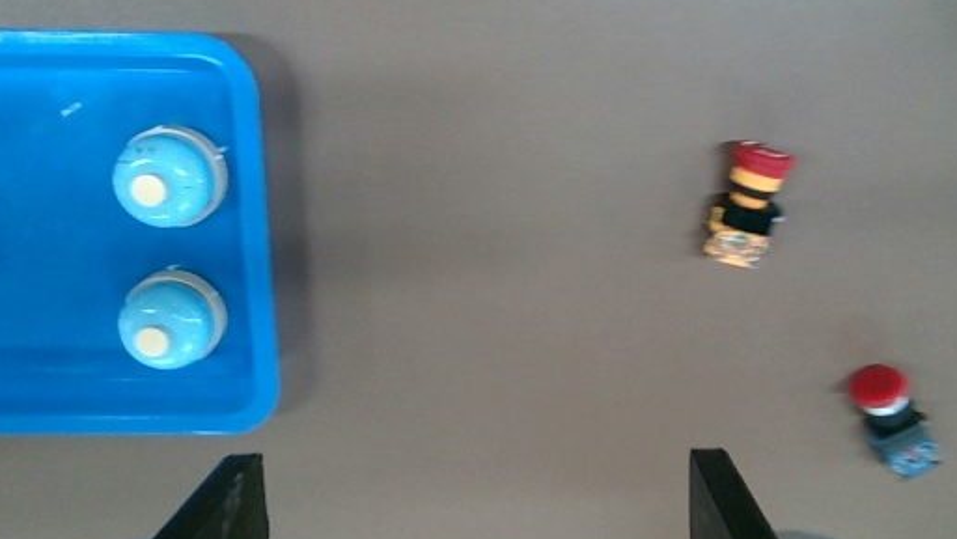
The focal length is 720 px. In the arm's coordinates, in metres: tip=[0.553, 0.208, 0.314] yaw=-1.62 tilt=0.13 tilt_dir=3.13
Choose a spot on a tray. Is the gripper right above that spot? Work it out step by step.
Tray: at (38, 254)
Where the gripper would land: (501, 175)
Gap right in the image ~ -0.310 m
Gap up in the image ~ -0.050 m
Image right, in the arm's axes = (cos(yaw), sin(yaw)) = (cos(-1.62), sin(-1.62)) = (-0.049, -0.999)
Image up, in the arm's axes = (-sin(yaw), cos(yaw)) = (0.999, -0.049)
Move = gap right * image right + gap up * image up = -0.310 * (-0.049, -0.999) + (-0.050) * (0.999, -0.049) = (-0.035, 0.312) m
Target = tip + move = (0.553, 0.208) + (-0.035, 0.312) = (0.518, 0.520) m
Length of the move = sqrt((-0.035)**2 + 0.312**2) = 0.314 m
Lined up (within 0.02 m)? 0.314 >= 0.02, so no
